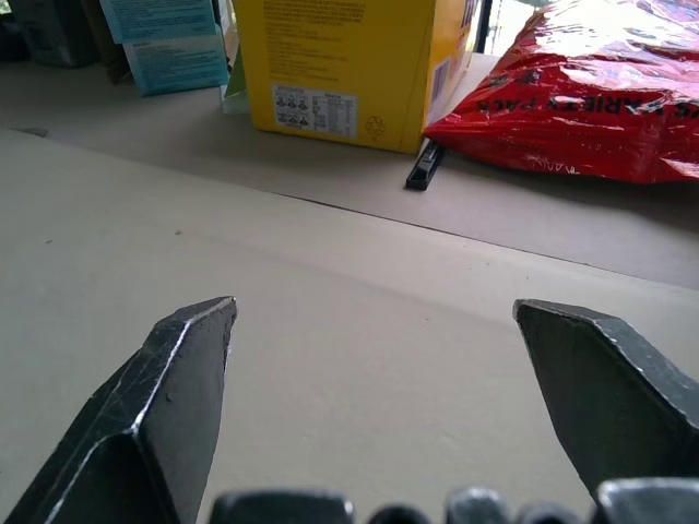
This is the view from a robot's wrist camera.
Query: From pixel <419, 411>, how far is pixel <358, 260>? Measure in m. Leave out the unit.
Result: 0.093
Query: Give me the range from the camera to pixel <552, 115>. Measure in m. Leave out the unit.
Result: 0.283
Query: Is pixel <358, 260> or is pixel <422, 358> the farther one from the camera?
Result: pixel <358, 260>
